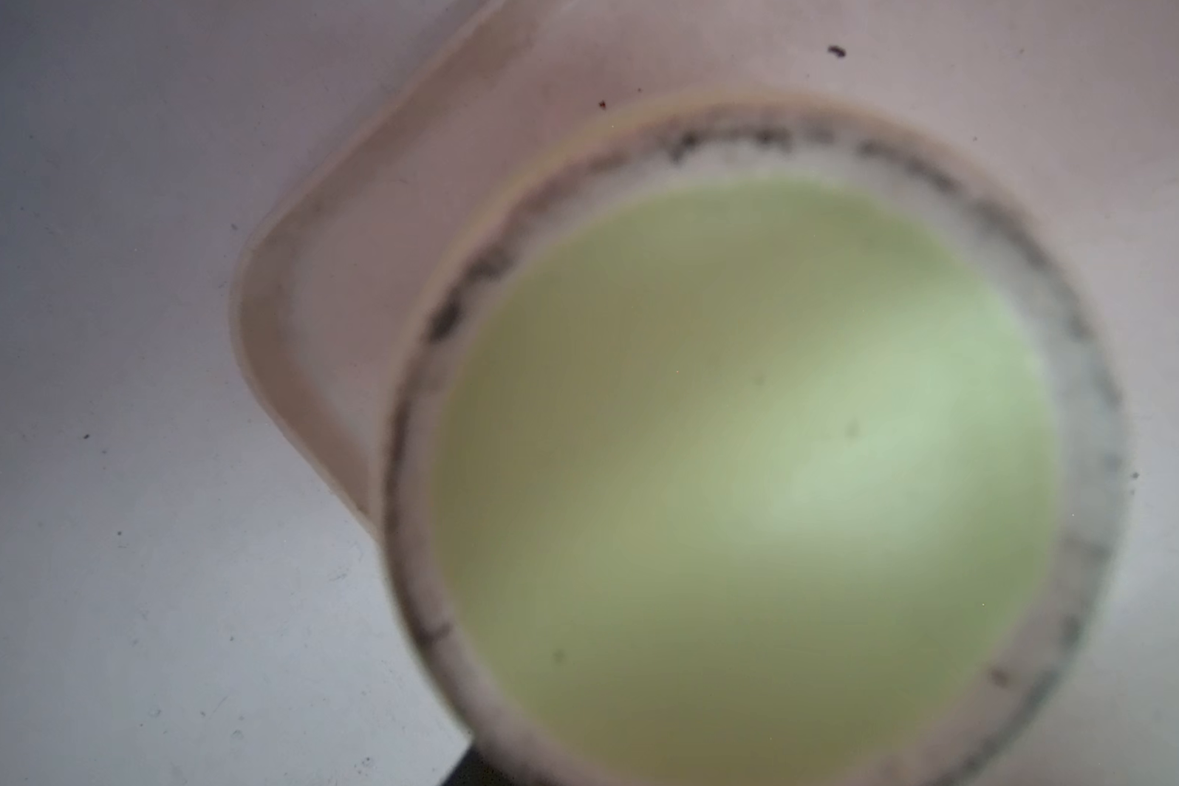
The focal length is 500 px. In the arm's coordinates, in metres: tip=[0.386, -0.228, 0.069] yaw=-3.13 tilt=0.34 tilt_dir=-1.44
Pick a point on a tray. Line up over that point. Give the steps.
Tray: pixel (1125, 58)
Spot straight below the gripper: (662, 505)
Error right in the image ≈ 0.116 m
Error up in the image ≈ 0.114 m
Image right, in the arm's axes = (cos(yaw), sin(yaw)) = (cos(-3.13), sin(-3.13)) = (-1.000, -0.012)
Image up, in the arm's axes = (-sin(yaw), cos(yaw)) = (0.012, -1.000)
Move = error right * image right + error up * image up = 0.116 * (-1.000, -0.012) + 0.114 * (0.012, -1.000) = (-0.115, -0.115) m
Goal = tip + move = (0.386, -0.228) + (-0.115, -0.115) = (0.271, -0.343) m
Distance to move = sqrt((-0.115)^2 + (-0.115)^2) = 0.163 m
Lined up already (within 0.02 m)? 0.163 >= 0.02, so no
